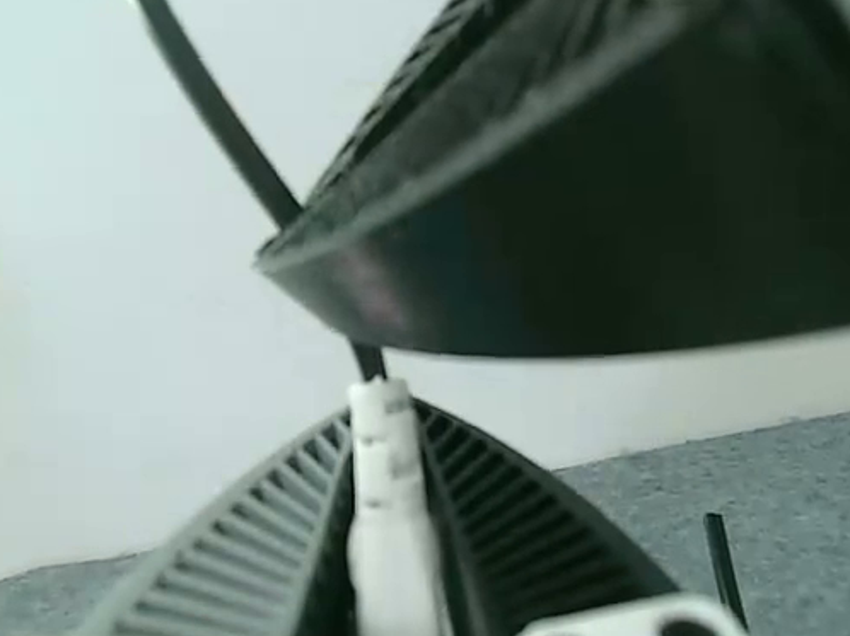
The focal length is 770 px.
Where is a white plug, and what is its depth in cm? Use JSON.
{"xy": [386, 522], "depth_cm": 9.5}
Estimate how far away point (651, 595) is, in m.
0.082
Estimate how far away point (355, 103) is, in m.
0.497
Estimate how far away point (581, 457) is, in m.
0.569
